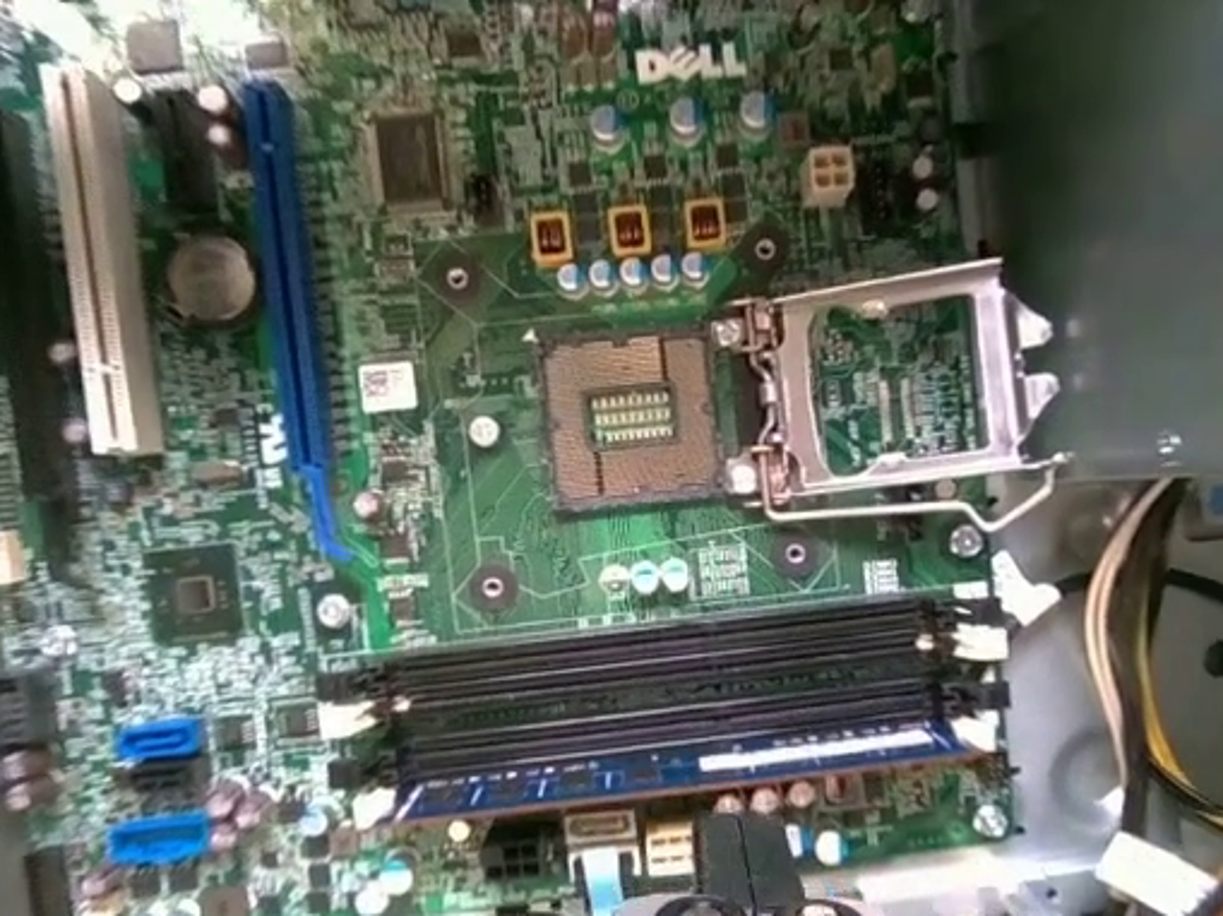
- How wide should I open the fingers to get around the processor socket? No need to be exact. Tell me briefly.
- Around 4 cm, I'd say.
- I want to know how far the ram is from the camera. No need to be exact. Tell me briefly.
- Roughly 23 cm from the viewpoint.
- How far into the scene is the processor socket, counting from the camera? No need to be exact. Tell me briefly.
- 23 cm or so.
